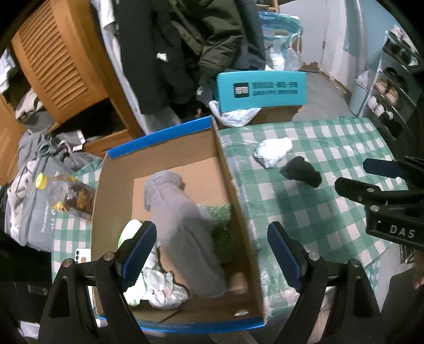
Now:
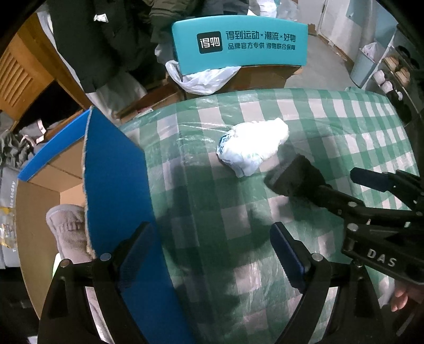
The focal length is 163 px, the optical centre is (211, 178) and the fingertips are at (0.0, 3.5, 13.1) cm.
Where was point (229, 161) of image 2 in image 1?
[262, 158]
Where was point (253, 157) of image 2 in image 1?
[274, 155]
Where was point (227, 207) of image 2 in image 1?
[261, 183]
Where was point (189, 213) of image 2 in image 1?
[242, 184]
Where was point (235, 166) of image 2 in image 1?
[265, 159]
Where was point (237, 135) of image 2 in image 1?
[265, 144]
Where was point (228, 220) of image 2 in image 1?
[262, 190]
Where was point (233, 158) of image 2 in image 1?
[263, 156]
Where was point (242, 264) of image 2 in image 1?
[273, 215]
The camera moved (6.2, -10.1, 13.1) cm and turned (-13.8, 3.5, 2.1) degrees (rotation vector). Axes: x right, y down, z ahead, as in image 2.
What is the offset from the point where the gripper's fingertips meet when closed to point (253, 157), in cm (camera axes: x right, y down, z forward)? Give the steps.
Same point in image 1: (274, 155)
Lens distortion: small
Without the rotation = (274, 155) rotated by (13.8, -3.5, -2.1) degrees = (265, 111)
Disparity in y = 111 - 157 = -46 px
Pixels from centre = 111 - 178 = -67 px
Depth = (focal length × move down - pixels from centre × move ahead) / disparity = (163 × (-10.1) - (-67) × 13.1) / (-46) = (-1646.3 - (-877.7)) / (-46) = -768.6 / (-46) = 16.7 cm
Right of the camera ≈ 4.5 cm
Down from the camera ≈ -2.3 cm
From the fingertips = (right, down, depth) - fingertips = (4.5, -2.3, 16.7) - (0.0, 3.5, 13.1) = (4.5, -5.8, 3.6) cm
Is that point where the fingertips would close? no
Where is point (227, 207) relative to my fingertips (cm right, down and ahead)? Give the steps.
Same point in image 1: (261, 183)
Lens distortion: small
Without the rotation = (261, 183) rotated by (13.8, -3.5, -2.1) degrees = (251, 142)
Disparity in y = 142 - 207 = -65 px
Pixels from centre = 142 - 178 = -36 px
Depth = (focal length × move down - pixels from centre × move ahead) / disparity = (163 × (-10.1) - (-36) × 13.1) / (-65) = (-1646.3 - (-471.6)) / (-65) = -1174.7 / (-65) = 18.1 cm
Right of the camera = (x - centre x) × depth / focal length = (227 - 211) × 18.1 / 163 = 1.8 cm
Down from the camera = (y - centre y) × depth / focal length = (207 - 178) × 18.1 / 163 = 3.2 cm
From the fingertips = (right, down, depth) - fingertips = (1.8, 3.2, 18.1) - (0.0, 3.5, 13.1) = (1.8, -0.3, 5.0) cm
Is that point where the fingertips would close? no
